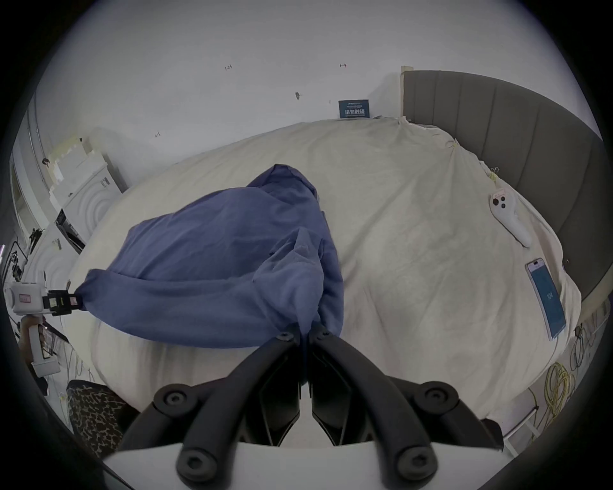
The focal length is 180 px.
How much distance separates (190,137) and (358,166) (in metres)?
1.13

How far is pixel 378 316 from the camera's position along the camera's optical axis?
186 mm

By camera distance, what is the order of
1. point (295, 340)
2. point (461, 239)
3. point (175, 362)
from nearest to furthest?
point (295, 340) → point (175, 362) → point (461, 239)

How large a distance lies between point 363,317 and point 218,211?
0.896 ft

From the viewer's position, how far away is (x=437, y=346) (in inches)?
5.79

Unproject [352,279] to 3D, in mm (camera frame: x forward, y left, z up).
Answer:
(222, -58, -43)

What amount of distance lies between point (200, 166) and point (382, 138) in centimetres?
73.4

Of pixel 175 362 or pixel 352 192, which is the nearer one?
pixel 175 362

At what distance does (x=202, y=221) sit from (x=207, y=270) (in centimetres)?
10.2

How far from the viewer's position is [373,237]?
10.09 inches

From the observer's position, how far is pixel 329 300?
6.80 inches

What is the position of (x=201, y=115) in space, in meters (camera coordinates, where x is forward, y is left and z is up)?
(0.796, 0.639, 0.794)

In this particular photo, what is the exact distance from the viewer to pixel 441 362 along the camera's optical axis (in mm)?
134

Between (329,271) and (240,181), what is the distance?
380 millimetres

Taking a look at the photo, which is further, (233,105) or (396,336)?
(233,105)

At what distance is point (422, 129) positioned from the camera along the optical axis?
521mm

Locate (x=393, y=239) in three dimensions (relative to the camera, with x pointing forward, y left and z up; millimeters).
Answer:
(247, -127, 9)

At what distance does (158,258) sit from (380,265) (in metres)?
0.34

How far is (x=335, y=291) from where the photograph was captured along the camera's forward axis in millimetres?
182

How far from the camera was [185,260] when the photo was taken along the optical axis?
23.5cm

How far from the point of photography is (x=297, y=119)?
0.89 m

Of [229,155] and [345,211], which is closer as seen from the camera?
[345,211]

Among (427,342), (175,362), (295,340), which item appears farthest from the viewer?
(175,362)
